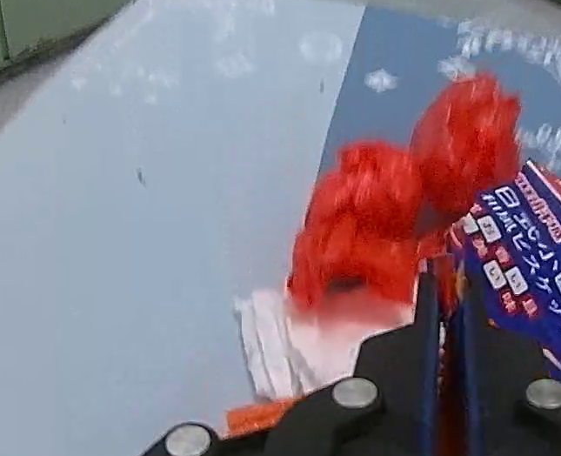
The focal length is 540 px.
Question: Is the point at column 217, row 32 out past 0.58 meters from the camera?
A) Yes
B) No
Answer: B

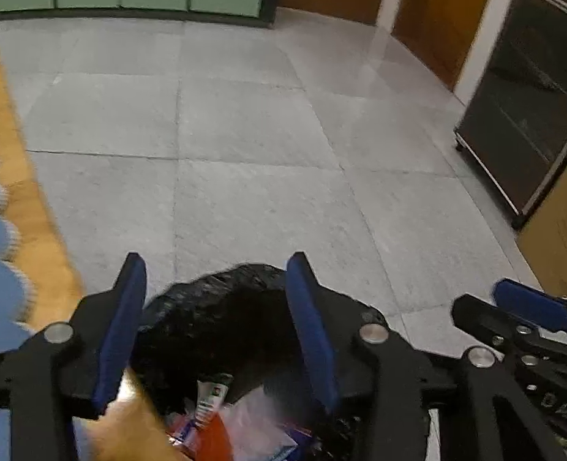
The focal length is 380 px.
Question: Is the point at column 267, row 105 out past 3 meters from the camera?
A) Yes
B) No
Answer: B

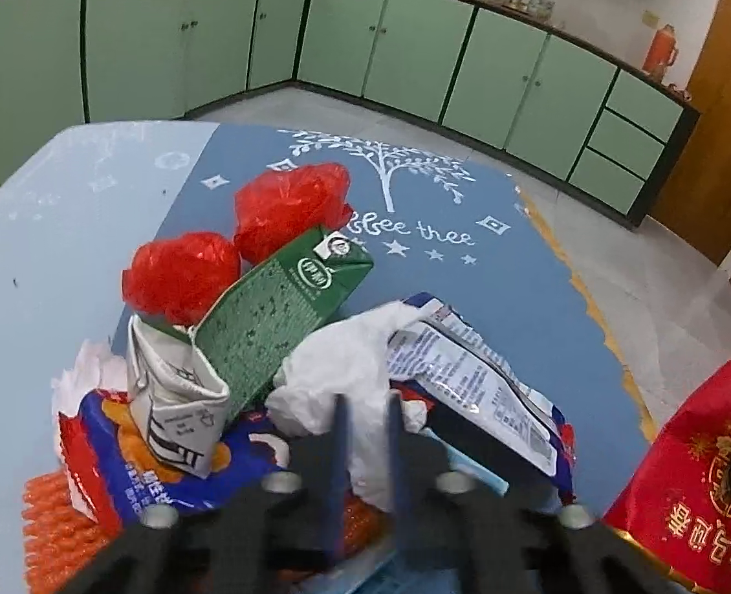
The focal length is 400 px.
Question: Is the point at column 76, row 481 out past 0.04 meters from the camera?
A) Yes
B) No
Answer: A

